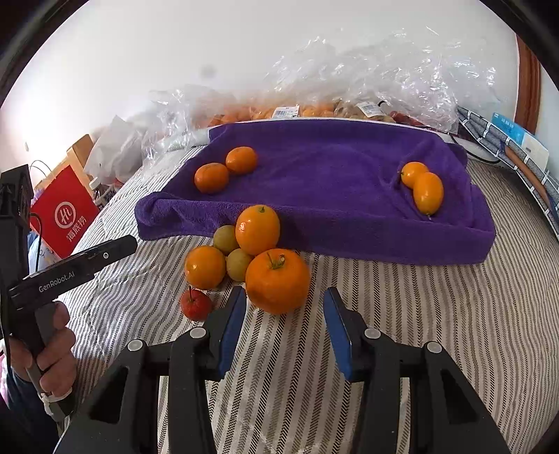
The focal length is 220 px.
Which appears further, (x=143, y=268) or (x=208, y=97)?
(x=208, y=97)

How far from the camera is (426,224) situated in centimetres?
12.5

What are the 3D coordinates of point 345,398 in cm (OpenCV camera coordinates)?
(3.6, 9.3, 9.5)

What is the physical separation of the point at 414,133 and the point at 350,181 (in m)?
0.14

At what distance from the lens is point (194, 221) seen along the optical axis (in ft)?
0.63

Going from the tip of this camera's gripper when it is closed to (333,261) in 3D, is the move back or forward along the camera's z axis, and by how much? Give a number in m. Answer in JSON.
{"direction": "forward", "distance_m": 0.034}

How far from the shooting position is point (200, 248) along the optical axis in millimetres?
155

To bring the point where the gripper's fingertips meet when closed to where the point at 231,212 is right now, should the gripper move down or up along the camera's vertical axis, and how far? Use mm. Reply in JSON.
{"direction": "up", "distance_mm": 57}

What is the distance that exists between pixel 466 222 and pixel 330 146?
7.87 inches

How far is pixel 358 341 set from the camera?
0.239ft

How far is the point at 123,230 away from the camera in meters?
0.24

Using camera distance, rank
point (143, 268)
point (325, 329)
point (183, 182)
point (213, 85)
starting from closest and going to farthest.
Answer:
1. point (325, 329)
2. point (143, 268)
3. point (183, 182)
4. point (213, 85)

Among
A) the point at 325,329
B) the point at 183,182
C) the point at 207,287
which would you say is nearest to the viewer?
the point at 325,329

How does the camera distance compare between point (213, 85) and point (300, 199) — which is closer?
point (300, 199)

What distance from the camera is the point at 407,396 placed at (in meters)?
0.09

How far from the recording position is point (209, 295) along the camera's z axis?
157 mm

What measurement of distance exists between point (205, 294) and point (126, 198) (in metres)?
0.28

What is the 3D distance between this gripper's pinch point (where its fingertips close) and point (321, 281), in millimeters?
36

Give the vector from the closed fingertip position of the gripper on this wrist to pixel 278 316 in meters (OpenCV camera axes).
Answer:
(-0.004, 0.017, 0.011)

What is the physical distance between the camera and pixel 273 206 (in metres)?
0.16

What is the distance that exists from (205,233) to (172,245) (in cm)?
4.3

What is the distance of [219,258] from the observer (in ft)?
0.50

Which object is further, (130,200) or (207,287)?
(130,200)

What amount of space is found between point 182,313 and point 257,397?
8.7 centimetres

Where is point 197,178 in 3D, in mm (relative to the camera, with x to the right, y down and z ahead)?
(-98, -68, 226)

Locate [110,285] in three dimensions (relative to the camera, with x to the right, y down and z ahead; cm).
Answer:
(-19.1, 5.2, 17.7)

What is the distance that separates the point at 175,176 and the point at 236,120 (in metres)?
0.24
